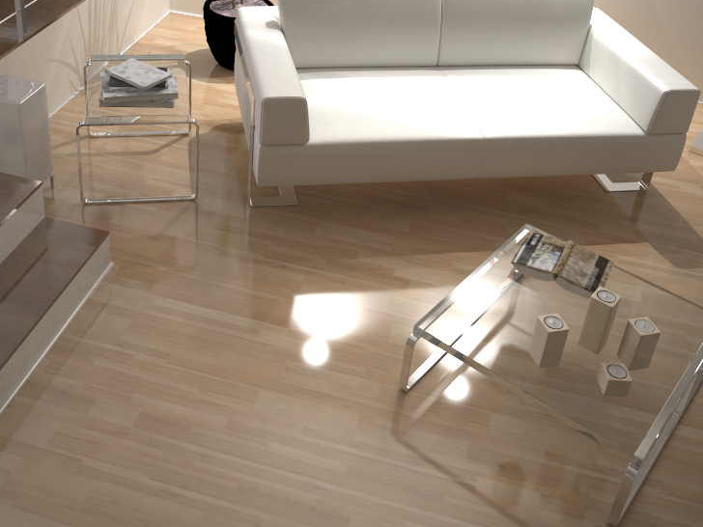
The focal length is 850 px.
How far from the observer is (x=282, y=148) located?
312cm

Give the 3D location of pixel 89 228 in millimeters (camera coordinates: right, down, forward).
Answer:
(-927, -121, 2972)

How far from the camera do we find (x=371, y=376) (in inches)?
110

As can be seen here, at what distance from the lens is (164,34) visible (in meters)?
4.65

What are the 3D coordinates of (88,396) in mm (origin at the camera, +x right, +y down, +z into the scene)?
(-788, 391, 2599)

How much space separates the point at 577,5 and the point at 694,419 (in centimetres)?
188

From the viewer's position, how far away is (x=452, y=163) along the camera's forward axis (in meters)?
3.33

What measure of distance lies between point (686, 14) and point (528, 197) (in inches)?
59.8

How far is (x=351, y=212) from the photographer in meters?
3.47

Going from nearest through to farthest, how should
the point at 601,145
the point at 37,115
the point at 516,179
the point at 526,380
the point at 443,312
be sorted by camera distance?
the point at 526,380, the point at 443,312, the point at 37,115, the point at 601,145, the point at 516,179

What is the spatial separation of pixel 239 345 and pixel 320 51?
1.40 meters

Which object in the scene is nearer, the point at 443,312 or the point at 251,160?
the point at 443,312

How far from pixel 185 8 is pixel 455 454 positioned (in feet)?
11.0

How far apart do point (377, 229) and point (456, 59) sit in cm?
91

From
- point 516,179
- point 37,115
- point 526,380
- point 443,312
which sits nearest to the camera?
point 526,380

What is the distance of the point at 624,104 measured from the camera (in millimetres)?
3575

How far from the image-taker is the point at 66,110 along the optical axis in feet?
12.7

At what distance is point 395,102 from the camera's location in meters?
3.41

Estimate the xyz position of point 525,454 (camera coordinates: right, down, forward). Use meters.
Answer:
(0.50, 0.54, 2.63)

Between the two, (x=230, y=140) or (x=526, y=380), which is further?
(x=230, y=140)

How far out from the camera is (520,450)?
263 centimetres

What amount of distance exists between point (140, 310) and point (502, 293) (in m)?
1.20

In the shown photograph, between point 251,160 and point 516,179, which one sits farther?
point 516,179
